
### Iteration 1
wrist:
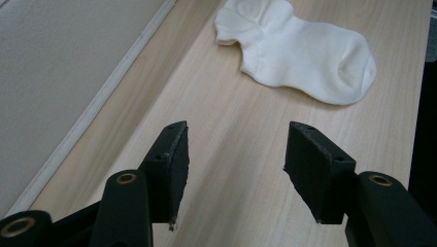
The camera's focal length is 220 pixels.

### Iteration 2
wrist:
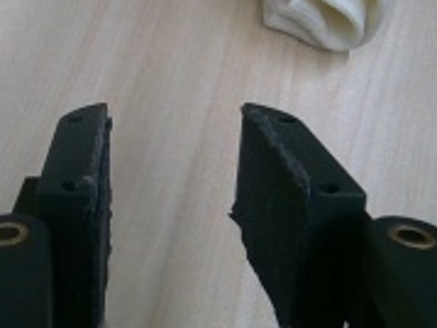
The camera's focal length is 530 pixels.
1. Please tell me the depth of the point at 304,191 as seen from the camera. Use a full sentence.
From the viewpoint of this photo, the point at 304,191 is 7.9 centimetres away.
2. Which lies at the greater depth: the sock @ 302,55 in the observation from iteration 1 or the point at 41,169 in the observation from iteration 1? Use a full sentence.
Comparing the point at 41,169 in the observation from iteration 1 and the sock @ 302,55 in the observation from iteration 1, the more distant object is the sock @ 302,55 in the observation from iteration 1.
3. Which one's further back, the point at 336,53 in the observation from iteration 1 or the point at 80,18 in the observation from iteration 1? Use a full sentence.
Between the point at 336,53 in the observation from iteration 1 and the point at 80,18 in the observation from iteration 1, the object deeper in the scene is the point at 336,53 in the observation from iteration 1.
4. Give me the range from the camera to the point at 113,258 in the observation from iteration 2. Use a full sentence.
From the lens, the point at 113,258 in the observation from iteration 2 is about 15.3 centimetres away.
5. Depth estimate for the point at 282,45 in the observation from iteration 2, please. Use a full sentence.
The point at 282,45 in the observation from iteration 2 sits 18.1 centimetres from the camera.
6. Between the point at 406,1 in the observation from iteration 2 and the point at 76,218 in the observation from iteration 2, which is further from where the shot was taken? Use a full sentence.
Between the point at 76,218 in the observation from iteration 2 and the point at 406,1 in the observation from iteration 2, the more distant from the lens is the point at 406,1 in the observation from iteration 2.
